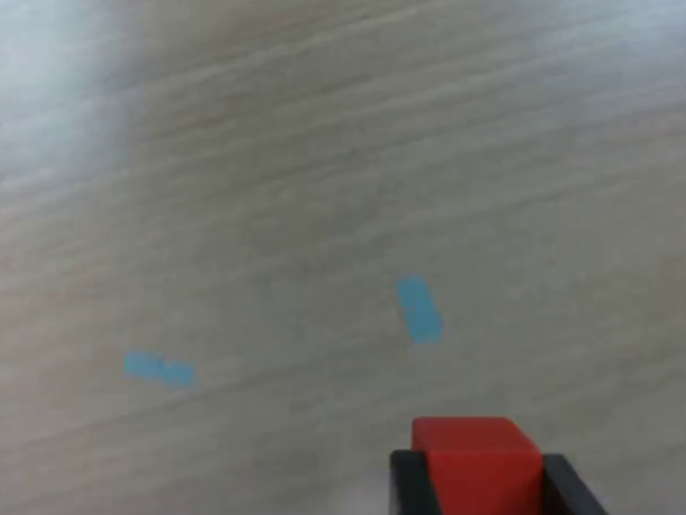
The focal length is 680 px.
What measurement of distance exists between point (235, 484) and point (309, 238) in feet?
0.31

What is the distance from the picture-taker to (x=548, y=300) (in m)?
0.25

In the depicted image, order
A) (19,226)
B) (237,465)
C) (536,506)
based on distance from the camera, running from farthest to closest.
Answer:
(237,465) > (19,226) > (536,506)

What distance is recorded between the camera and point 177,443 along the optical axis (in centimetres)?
24.5

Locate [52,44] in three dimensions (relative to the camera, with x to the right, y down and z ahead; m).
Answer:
(-0.091, -0.067, 0.218)

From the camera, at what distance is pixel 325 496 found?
253mm

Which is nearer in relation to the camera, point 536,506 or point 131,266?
point 536,506

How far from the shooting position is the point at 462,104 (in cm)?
23.1

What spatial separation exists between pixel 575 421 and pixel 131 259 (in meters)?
0.17

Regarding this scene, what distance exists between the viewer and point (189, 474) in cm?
24.7

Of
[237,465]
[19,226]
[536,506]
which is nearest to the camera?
[536,506]

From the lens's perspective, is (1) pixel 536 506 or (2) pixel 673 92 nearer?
(1) pixel 536 506

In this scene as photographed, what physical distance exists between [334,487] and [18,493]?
11.1 cm

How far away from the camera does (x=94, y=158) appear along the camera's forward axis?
22.5cm

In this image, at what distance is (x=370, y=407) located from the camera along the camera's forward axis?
0.814 feet

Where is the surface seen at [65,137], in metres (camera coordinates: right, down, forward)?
(-0.090, -0.039, 0.223)

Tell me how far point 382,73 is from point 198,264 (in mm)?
89

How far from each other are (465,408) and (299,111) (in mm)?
122

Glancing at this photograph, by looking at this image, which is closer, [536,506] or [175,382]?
[536,506]

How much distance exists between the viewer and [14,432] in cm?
24.0

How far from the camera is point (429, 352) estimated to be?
0.807 feet

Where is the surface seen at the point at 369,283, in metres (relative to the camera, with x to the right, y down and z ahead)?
(0.009, 0.009, 0.240)

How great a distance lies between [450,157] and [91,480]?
16.9cm
